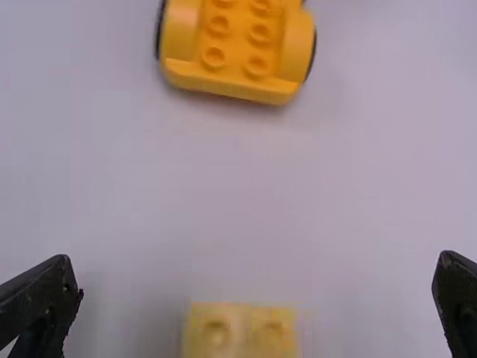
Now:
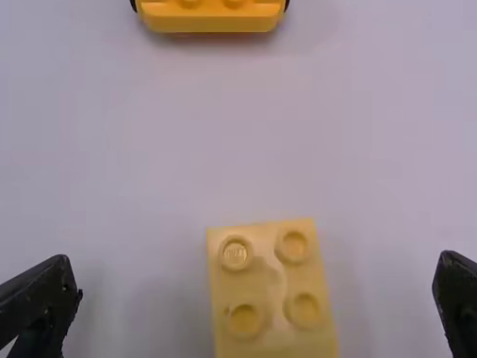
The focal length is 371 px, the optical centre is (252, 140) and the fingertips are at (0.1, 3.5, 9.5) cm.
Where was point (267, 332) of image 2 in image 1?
out of view
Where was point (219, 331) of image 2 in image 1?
out of view
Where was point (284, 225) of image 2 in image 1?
[264, 317]
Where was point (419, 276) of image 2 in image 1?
out of view
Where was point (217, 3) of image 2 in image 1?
[238, 71]
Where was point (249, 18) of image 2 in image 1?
[266, 91]
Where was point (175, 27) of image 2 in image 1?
[195, 86]
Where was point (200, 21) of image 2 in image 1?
[219, 85]
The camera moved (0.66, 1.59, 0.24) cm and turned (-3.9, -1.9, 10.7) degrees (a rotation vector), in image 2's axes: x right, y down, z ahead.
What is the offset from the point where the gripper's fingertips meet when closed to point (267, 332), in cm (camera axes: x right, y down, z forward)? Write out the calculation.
Same point in image 1: out of view, so can't triangulate
Depth by eye ≈ 9.4 cm
Right of the camera = (x - centre x) × depth / focal length = (267 - 252) × 9.4 / 371 = 0.4 cm
Down from the camera = (y - centre y) × depth / focal length = (332 - 140) × 9.4 / 371 = 4.9 cm
Offset = (right, down, depth) - fingertips = (0.4, 4.9, 9.4) - (0.1, 3.5, 9.5) = (0.3, 1.4, -0.1) cm
Between the fingers? maybe
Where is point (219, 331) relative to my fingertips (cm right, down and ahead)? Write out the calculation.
Same point in image 1: out of view, so can't triangulate
Depth by eye ≈ 9.2 cm
Right of the camera = (x - centre x) × depth / focal length = (219 - 252) × 9.2 / 371 = -0.8 cm
Down from the camera = (y - centre y) × depth / focal length = (331 - 140) × 9.2 / 371 = 4.7 cm
Offset = (right, down, depth) - fingertips = (-0.8, 4.7, 9.2) - (0.1, 3.5, 9.5) = (-0.9, 1.2, -0.3) cm
Between the fingers? maybe
